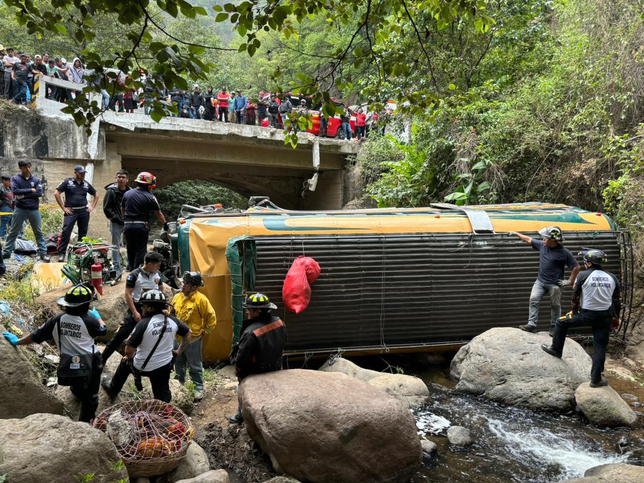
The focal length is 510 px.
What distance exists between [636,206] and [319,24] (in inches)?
1101

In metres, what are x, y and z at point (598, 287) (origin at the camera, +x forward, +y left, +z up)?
(6.36, -3.47, -0.57)

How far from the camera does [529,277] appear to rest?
311 inches

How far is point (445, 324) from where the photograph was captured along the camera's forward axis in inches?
302

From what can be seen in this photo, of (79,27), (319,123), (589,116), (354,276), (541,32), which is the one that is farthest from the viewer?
(319,123)

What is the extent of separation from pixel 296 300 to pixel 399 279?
1708mm

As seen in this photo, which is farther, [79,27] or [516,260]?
[516,260]

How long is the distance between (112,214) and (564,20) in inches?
486

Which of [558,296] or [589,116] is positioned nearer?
[558,296]

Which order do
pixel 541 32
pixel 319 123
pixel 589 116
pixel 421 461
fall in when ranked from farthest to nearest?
1. pixel 319 123
2. pixel 541 32
3. pixel 589 116
4. pixel 421 461

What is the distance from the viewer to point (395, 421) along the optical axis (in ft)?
15.0

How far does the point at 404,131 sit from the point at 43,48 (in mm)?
19322

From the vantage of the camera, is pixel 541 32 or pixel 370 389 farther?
pixel 541 32

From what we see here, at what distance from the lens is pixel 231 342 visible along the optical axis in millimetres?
7230

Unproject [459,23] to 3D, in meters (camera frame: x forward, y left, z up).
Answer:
(13.15, -3.55, 5.63)

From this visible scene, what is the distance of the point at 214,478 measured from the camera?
3.98 m

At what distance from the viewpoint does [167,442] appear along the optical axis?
4.19 meters

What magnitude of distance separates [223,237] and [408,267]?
8.92ft

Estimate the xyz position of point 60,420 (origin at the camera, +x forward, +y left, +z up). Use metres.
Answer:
(3.61, 1.86, -1.27)

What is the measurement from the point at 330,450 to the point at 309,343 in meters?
2.78

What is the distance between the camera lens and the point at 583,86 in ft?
36.9

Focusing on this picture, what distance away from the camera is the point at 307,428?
4.38 metres

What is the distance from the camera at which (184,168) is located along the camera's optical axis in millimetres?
21938
